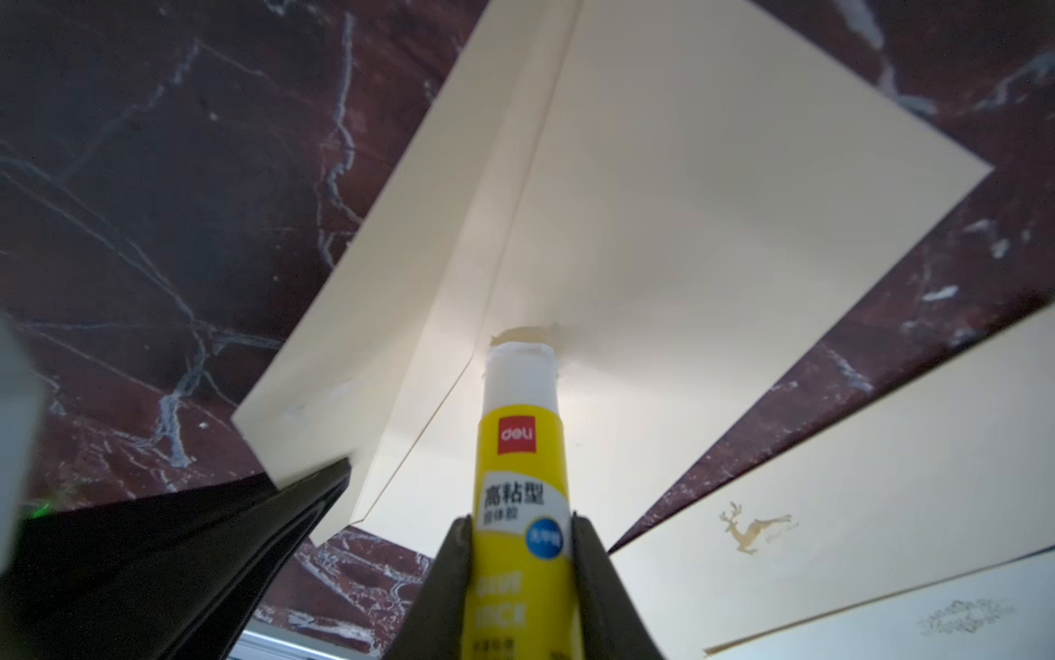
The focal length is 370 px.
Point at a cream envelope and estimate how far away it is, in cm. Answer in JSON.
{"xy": [734, 186], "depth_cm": 9.7}
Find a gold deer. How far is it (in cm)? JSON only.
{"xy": [745, 539], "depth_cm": 15.6}
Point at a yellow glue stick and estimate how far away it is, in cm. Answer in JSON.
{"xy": [522, 601], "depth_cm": 7.0}
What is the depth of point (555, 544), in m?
0.08
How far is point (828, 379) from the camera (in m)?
0.12
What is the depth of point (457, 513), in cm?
16.5
